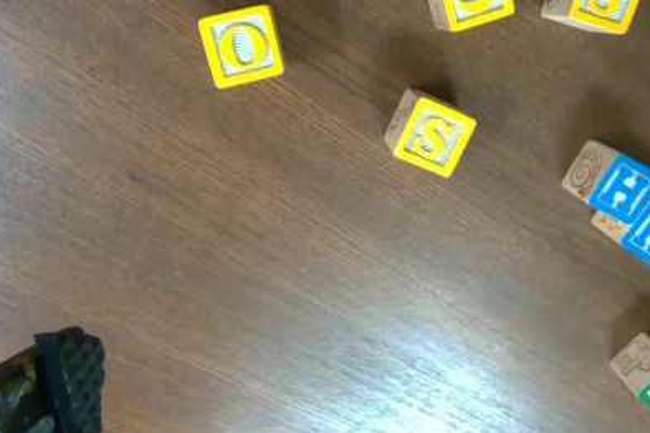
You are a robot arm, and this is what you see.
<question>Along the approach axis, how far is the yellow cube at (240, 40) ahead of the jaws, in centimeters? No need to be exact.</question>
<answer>About 16 cm.</answer>
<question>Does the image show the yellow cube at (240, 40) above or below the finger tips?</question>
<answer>The yellow cube at (240, 40) appears above the finger tips in the image.</answer>
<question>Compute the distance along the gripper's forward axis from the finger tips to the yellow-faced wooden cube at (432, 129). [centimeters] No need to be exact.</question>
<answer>Close to 16 cm.</answer>
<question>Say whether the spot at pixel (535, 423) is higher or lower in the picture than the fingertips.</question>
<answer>In the picture, the spot at pixel (535, 423) appears lower than the fingertips.</answer>
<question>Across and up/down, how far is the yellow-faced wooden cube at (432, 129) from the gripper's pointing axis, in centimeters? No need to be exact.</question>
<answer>The gripper should go 3 cm to the right and 2 cm down.</answer>
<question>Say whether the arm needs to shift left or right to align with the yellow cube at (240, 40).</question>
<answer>I'm going with left.</answer>
